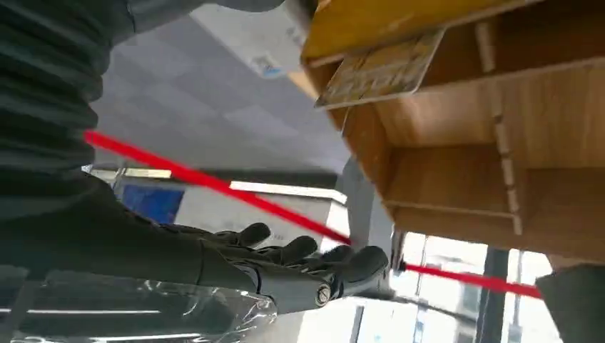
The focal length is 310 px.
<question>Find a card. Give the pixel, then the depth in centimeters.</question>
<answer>(381,71), 13.9 cm</answer>
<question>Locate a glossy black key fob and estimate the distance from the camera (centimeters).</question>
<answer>I don't see a glossy black key fob.</answer>
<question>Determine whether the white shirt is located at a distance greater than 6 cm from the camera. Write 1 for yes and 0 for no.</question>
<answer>There isn't a white shirt in this view.</answer>
